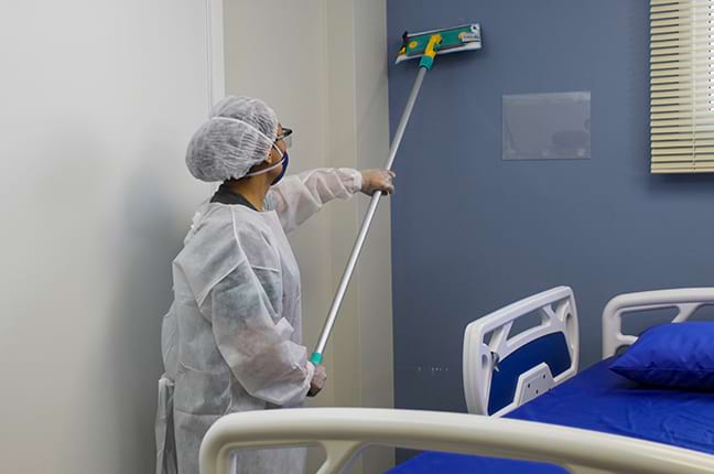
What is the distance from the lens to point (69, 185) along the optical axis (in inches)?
69.8

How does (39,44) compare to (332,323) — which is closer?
(39,44)

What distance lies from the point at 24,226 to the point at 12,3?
44 centimetres

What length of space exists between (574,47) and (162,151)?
1580mm

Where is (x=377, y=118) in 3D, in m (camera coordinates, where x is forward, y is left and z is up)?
(3.12, -0.08, 0.45)

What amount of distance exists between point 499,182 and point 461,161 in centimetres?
17

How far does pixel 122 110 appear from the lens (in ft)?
6.39

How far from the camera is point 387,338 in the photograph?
10.6 ft

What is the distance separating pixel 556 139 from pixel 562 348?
829 millimetres

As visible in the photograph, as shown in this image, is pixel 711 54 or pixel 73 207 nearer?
pixel 73 207

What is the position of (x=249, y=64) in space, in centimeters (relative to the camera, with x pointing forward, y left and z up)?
(259, 34, 55)

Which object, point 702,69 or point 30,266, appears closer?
point 30,266

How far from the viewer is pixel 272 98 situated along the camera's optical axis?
8.84 ft

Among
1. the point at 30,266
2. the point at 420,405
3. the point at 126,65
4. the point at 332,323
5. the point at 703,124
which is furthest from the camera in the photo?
the point at 420,405

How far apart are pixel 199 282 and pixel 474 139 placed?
159 centimetres

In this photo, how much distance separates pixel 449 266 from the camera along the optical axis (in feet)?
10.4

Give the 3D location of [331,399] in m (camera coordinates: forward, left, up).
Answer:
(3.05, 0.10, -0.61)

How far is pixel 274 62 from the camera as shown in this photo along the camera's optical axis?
2705 millimetres

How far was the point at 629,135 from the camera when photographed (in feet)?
9.34

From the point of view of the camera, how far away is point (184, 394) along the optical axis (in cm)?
188

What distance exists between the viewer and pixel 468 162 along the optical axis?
3.11 m

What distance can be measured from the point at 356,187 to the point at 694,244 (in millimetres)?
1221

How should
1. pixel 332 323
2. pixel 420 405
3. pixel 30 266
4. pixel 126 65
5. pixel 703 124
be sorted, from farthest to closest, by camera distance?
pixel 420 405, pixel 703 124, pixel 332 323, pixel 126 65, pixel 30 266
